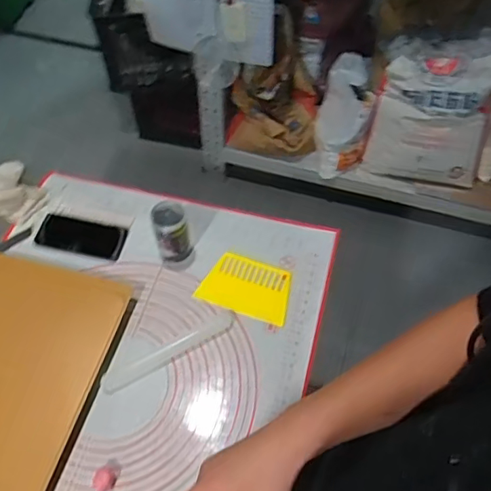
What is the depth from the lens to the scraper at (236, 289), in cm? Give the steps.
Opposite edges: (194, 292), (285, 322)
Real span across the view ≈ 16.7 cm
Span in the image = √((285 − 194)² + (322 − 292)²) = 96 px
Focal length ≈ 520 px
Distance = focal length × real span ÷ span in the image = 520 × 16.7 ÷ 96 = 90.5 cm
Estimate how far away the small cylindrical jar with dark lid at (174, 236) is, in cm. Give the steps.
Opposite edges: (164, 200), (178, 263)
Real span across the view ≈ 11.2 cm
Span in the image = √((178 − 164)² + (263 − 200)²) = 65 px
Distance = focal length × real span ÷ span in the image = 520 × 11.2 ÷ 65 = 89.6 cm
